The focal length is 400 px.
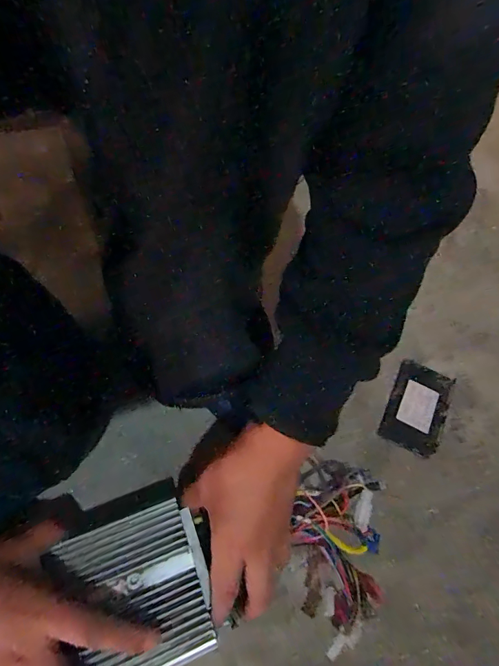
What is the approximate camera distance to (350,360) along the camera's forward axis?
12.87 inches

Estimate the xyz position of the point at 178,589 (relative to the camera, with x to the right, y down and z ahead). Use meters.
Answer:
(-0.058, 0.209, 0.326)

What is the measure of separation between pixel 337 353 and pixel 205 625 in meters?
0.24

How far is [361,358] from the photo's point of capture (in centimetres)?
32.2

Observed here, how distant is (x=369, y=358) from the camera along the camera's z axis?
1.045 feet

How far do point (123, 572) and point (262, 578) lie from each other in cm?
11.5

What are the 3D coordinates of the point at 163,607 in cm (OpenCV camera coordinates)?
(-6.9, 21.8, 31.8)

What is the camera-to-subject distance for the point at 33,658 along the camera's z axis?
0.26 m

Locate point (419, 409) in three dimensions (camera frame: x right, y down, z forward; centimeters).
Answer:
(20.9, 9.5, 49.2)

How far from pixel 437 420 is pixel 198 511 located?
297 millimetres

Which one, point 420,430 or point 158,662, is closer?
point 158,662

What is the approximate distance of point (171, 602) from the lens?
0.32 metres

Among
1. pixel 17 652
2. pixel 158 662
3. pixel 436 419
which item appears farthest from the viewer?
pixel 436 419

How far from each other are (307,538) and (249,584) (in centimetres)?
6.9

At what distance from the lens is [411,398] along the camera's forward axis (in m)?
0.50

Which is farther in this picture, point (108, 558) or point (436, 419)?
point (436, 419)

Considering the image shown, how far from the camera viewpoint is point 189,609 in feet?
1.05

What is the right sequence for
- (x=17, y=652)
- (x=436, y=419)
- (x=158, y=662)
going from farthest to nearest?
1. (x=436, y=419)
2. (x=158, y=662)
3. (x=17, y=652)

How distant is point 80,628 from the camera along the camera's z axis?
0.28 metres

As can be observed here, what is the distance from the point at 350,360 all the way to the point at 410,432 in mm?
214

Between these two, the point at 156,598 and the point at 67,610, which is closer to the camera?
the point at 67,610

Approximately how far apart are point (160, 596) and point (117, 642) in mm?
48

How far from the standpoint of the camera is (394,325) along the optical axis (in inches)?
12.05
